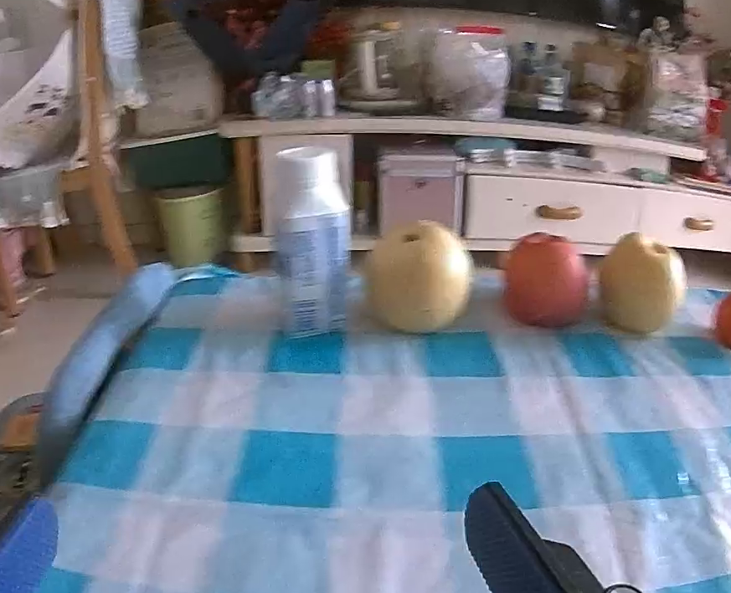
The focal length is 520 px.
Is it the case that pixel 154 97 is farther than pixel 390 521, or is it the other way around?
pixel 154 97

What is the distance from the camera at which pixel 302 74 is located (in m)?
1.29

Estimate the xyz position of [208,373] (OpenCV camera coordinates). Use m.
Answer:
(-0.107, 0.053, 0.338)

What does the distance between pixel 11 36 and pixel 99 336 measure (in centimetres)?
115.3

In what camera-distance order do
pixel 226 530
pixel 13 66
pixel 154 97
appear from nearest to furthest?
pixel 226 530
pixel 13 66
pixel 154 97

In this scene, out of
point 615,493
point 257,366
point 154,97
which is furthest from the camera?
point 154,97

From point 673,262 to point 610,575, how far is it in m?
0.27

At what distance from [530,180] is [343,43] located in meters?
0.63

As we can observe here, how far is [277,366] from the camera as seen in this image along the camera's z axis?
0.35 meters

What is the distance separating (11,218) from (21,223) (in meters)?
0.03

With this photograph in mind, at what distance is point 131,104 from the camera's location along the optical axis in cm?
119.3

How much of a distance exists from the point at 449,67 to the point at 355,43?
0.817 ft

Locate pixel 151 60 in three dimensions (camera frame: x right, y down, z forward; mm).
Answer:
(-576, -701, 1281)

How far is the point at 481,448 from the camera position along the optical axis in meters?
0.28

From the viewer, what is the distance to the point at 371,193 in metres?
1.39

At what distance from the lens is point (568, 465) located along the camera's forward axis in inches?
10.60

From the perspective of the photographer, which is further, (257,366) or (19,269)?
(19,269)

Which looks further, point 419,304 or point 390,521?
point 419,304

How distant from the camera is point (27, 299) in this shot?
1342 millimetres

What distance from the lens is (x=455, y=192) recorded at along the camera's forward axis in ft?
4.32

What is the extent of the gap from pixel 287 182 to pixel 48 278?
4.919 feet

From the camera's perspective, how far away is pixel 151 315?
16.12 inches

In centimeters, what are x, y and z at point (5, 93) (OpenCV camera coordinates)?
(-86.1, -54.8, 98.4)
